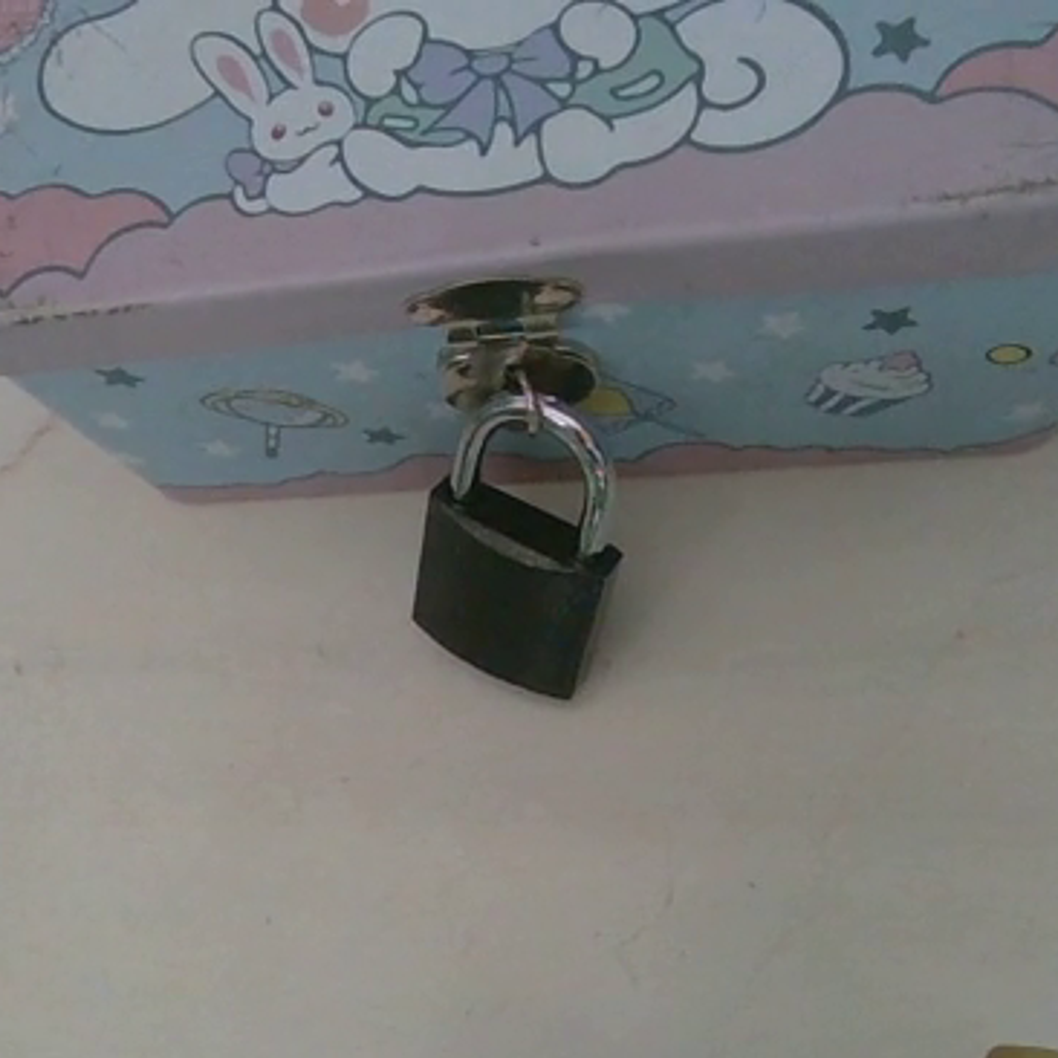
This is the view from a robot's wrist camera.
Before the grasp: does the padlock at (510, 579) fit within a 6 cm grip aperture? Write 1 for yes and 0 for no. 1
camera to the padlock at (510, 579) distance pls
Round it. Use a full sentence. In this image, the depth of the padlock at (510, 579) is roughly 18 cm.
